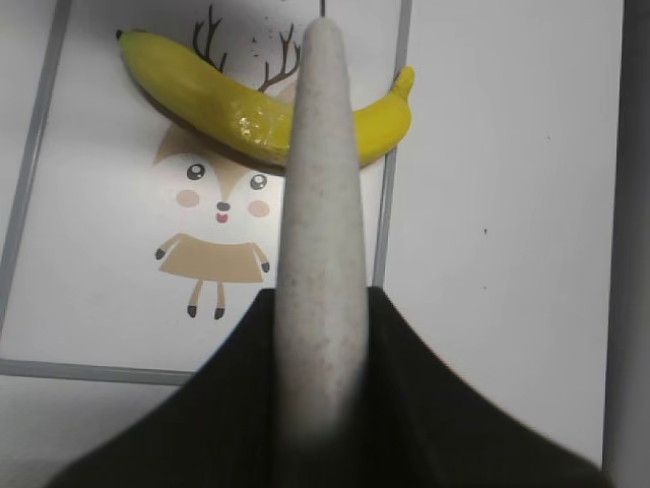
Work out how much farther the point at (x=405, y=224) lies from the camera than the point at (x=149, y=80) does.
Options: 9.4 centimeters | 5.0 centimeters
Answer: 5.0 centimeters
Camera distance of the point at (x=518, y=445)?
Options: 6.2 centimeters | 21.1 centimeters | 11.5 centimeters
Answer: 6.2 centimeters
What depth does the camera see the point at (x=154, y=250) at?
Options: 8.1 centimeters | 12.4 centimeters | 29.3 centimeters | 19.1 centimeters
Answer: 29.3 centimeters
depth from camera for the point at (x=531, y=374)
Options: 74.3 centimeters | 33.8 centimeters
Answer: 33.8 centimeters
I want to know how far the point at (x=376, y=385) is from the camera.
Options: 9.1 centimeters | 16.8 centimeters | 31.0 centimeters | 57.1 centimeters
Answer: 9.1 centimeters
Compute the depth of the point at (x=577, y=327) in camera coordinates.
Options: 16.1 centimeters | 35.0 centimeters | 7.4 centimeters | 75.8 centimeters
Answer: 35.0 centimeters
